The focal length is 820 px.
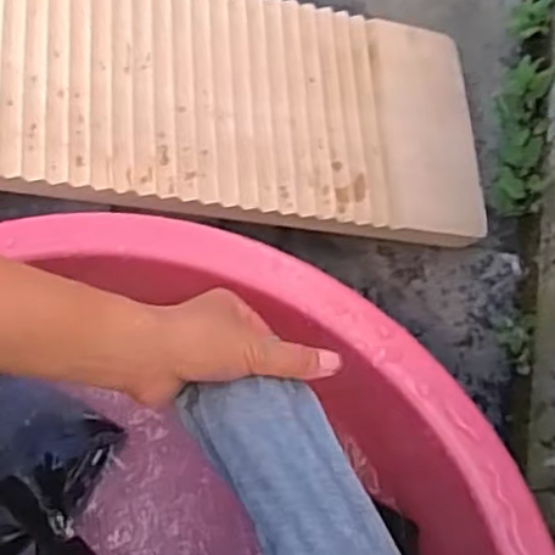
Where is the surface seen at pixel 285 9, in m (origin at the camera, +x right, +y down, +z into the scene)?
(0.003, -0.223, 0.688)

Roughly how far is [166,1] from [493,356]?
0.39m

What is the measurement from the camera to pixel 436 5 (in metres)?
0.83

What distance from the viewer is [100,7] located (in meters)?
0.60

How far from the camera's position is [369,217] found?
0.66 m

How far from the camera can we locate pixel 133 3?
0.62m

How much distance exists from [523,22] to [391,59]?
0.16 m

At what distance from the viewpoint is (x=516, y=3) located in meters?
0.82

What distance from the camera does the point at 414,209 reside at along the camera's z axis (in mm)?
684

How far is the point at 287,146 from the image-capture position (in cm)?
64.9

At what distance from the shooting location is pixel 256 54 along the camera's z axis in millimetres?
664

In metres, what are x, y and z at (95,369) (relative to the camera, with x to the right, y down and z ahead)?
(-0.100, 0.050, 0.434)

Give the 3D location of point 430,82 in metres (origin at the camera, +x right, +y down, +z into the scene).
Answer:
(0.127, -0.169, 0.739)

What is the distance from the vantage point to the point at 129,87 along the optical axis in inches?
23.45
